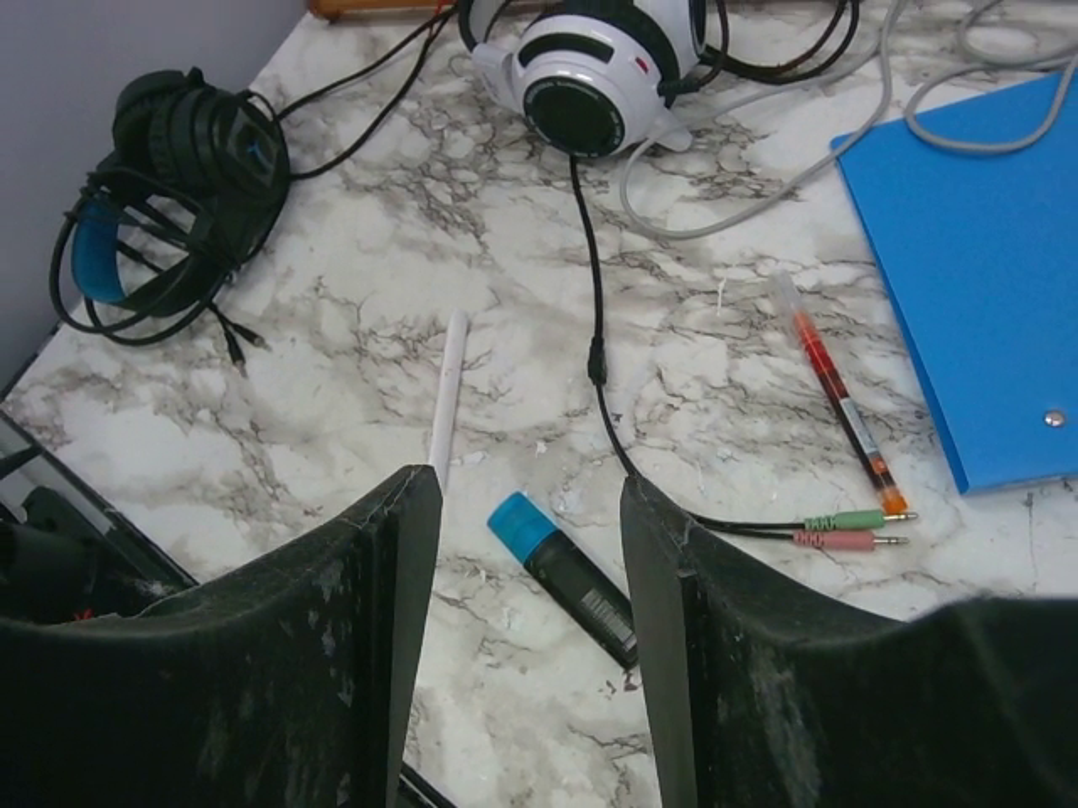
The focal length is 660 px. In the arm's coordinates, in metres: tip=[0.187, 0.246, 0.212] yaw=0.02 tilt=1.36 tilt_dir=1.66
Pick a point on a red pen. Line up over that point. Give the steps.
Red pen: at (787, 298)
Going straight down, the gripper lands at: (672, 630)
Gap right in the picture ≈ 0.081 m
Gap up in the picture ≈ 0.165 m
Picture right, in the arm's axes = (cos(yaw), sin(yaw)) = (cos(0.02), sin(0.02)) = (1.000, 0.020)
Picture up, in the arm's axes = (-sin(yaw), cos(yaw)) = (-0.020, 1.000)
Move = gap right · picture right + gap up · picture up = 0.081 · (1.000, 0.020) + 0.165 · (-0.020, 1.000) = (0.078, 0.167) m
Target = tip + move = (0.187, 0.246) + (0.078, 0.167) = (0.265, 0.413) m
Distance to move = √(0.078² + 0.167²) = 0.184 m
Lined up to begin with (within 0.02 m)? 0.184 ≥ 0.02, so no
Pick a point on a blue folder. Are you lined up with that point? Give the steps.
Blue folder: at (971, 234)
Going straight down, the gripper lands at: (672, 630)
Gap right in the picture ≈ 0.175 m
Gap up in the picture ≈ 0.180 m
Picture right, in the arm's axes = (cos(yaw), sin(yaw)) = (cos(0.02), sin(0.02)) = (1.000, 0.020)
Picture up, in the arm's axes = (-sin(yaw), cos(yaw)) = (-0.020, 1.000)
Move = gap right · picture right + gap up · picture up = 0.175 · (1.000, 0.020) + 0.180 · (-0.020, 1.000) = (0.171, 0.183) m
Target = tip + move = (0.187, 0.246) + (0.171, 0.183) = (0.358, 0.429) m
Distance to move = √(0.171² + 0.183²) = 0.250 m
Lined up (within 0.02 m)? 0.250 ≥ 0.02, so no
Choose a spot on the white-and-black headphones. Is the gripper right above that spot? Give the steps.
White-and-black headphones: at (593, 74)
Going straight down, the gripper lands at: (672, 630)
Gap right in the picture ≈ 0.001 m
Gap up in the picture ≈ 0.289 m
Picture right, in the arm's axes = (cos(yaw), sin(yaw)) = (cos(0.02), sin(0.02)) = (1.000, 0.020)
Picture up, in the arm's axes = (-sin(yaw), cos(yaw)) = (-0.020, 1.000)
Move = gap right · picture right + gap up · picture up = 0.001 · (1.000, 0.020) + 0.289 · (-0.020, 1.000) = (-0.005, 0.289) m
Target = tip + move = (0.187, 0.246) + (-0.005, 0.289) = (0.182, 0.535) m
Distance to move = √((-0.005)² + 0.289²) = 0.289 m
Lined up (within 0.02 m)? 0.289 ≥ 0.02, so no
